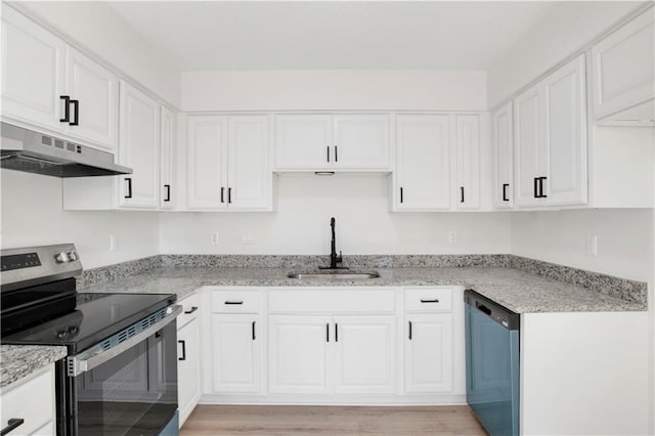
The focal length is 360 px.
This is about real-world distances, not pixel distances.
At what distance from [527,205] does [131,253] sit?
2.81 metres

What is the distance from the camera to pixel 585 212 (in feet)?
7.09

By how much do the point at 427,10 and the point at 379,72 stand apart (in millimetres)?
799

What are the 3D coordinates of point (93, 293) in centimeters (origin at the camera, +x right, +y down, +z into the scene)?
(-132, 42, 202)

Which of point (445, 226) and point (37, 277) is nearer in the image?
point (37, 277)

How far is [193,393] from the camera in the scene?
2.36m

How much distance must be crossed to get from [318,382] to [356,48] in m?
2.31

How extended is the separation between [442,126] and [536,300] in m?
1.49

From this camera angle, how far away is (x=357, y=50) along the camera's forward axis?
8.15 feet

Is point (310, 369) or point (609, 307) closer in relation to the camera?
point (609, 307)

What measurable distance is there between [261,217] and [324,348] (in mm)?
1239

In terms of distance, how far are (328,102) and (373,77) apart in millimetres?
405

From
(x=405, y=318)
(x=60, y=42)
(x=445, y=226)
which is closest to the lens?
(x=60, y=42)

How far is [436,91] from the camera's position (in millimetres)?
2809

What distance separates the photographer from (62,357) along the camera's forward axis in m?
1.24

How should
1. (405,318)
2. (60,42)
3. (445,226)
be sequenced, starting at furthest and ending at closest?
(445,226)
(405,318)
(60,42)

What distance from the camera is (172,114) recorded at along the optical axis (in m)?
2.74

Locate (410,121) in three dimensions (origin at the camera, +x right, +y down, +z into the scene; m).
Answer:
(0.65, -0.75, 2.79)

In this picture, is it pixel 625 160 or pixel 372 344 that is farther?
pixel 372 344

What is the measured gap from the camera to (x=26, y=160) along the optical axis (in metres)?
1.51

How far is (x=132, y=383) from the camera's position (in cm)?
162

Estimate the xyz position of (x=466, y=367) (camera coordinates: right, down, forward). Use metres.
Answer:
(0.95, 1.03, 2.47)

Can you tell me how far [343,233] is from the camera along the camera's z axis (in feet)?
10.2
